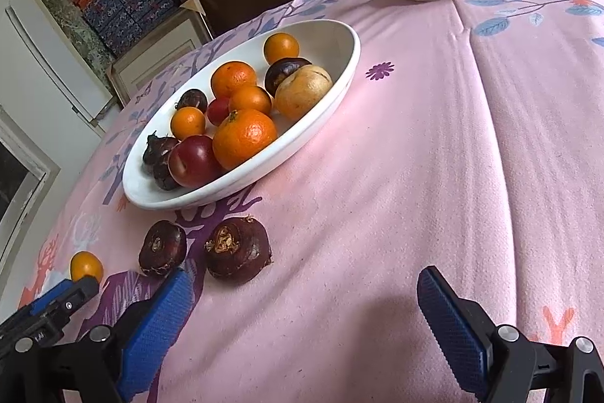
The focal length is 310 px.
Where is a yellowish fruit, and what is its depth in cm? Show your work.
Location: (308, 85)
Endpoints: (279, 112), (323, 69)
Span in the image = sqrt((323 - 279)**2 + (112 - 69)**2) = 62 px
Real span ~ 4.2 cm
Distance from the camera = focal length * real span / span in the image = 310 * 4.2 / 62 = 21.0 cm
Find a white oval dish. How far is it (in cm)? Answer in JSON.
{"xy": [330, 44], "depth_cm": 27.0}
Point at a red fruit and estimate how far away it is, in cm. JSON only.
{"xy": [195, 165], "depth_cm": 20.3}
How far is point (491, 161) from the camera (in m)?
0.14
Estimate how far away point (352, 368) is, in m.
0.11
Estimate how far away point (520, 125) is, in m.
0.14
